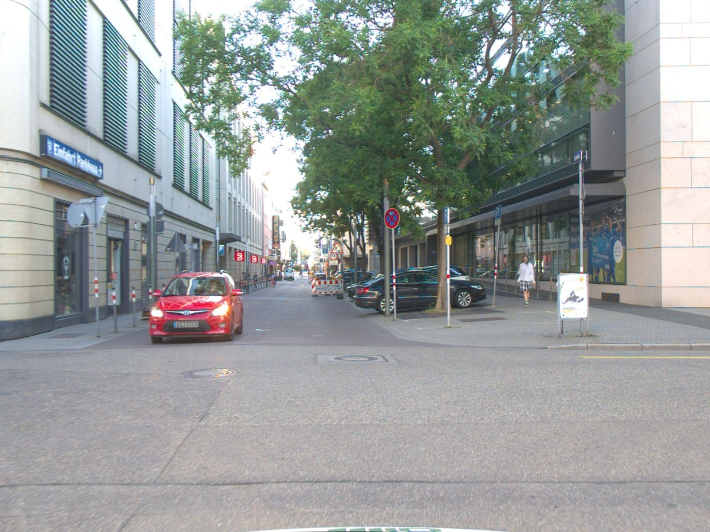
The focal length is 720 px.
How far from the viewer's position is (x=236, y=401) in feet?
26.3

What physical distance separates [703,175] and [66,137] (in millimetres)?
18408

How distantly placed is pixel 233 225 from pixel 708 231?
157 feet

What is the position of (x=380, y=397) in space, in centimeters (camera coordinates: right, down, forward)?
(28, 141, 809)

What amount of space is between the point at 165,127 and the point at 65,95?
1403 cm

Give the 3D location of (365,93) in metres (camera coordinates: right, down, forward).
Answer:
(0.22, -3.39, 14.76)

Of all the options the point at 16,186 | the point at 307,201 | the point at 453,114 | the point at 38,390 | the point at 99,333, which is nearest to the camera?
the point at 38,390

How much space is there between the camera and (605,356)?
12.1m

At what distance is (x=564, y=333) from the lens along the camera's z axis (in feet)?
50.0

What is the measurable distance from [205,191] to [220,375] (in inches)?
1544

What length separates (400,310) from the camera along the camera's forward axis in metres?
26.2

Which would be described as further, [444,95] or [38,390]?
[444,95]

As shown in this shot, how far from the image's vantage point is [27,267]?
56.8ft

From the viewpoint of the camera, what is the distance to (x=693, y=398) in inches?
314

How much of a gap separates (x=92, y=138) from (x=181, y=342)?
9596 mm

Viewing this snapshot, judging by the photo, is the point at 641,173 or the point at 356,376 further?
the point at 641,173

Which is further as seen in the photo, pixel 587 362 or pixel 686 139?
pixel 686 139

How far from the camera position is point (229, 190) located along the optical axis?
60.3 metres

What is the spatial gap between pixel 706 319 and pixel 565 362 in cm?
789

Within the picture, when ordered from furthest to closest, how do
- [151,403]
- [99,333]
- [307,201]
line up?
[307,201] > [99,333] > [151,403]

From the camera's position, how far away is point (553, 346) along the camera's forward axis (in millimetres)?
14127

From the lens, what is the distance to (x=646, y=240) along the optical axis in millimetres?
22234

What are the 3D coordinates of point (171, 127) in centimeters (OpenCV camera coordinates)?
(-913, -655, 3540)
